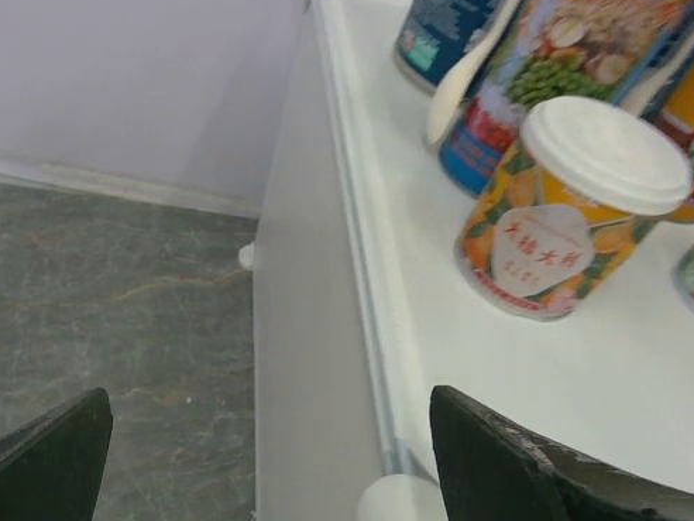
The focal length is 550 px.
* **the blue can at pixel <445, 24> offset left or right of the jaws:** Right by 10.3 cm.
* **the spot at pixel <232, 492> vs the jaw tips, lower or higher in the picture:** Lower.
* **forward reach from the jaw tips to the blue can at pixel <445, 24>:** 26.1 cm.
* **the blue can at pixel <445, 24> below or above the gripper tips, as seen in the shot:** Above.
